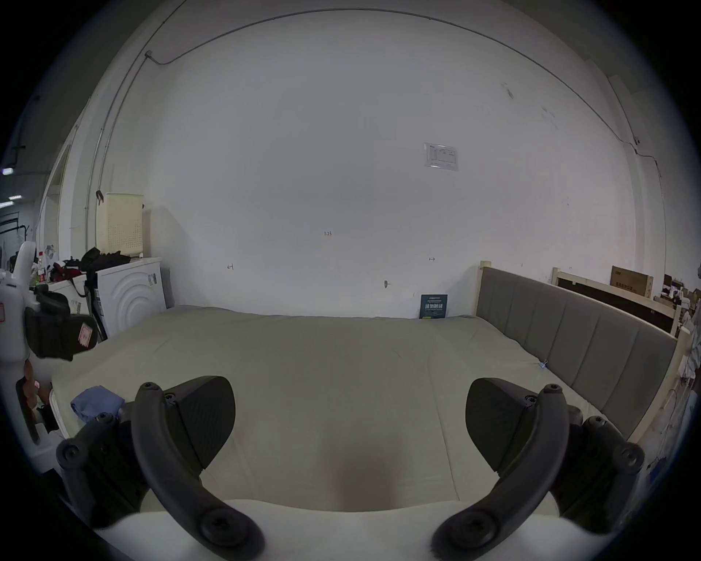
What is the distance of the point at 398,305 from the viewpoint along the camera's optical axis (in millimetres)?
1234

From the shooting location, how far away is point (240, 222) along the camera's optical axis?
3.771ft

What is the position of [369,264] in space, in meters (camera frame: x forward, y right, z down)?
(1.191, 0.108, -0.091)

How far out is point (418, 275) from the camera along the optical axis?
1197mm

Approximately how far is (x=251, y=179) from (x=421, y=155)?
1.054 meters

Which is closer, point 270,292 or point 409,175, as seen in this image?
point 409,175

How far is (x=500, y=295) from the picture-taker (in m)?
0.887

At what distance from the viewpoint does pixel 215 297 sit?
4.082 feet

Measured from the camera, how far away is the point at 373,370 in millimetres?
660

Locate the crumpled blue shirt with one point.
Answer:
(96,401)

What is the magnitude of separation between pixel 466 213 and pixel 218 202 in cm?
159.3

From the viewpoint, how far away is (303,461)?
315 millimetres

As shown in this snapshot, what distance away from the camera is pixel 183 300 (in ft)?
4.136

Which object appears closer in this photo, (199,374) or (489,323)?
(199,374)

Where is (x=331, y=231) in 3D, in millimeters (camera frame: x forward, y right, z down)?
(1158, -111, -280)

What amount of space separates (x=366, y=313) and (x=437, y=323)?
0.423 metres

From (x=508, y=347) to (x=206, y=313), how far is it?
1.594 m

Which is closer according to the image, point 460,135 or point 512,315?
point 512,315
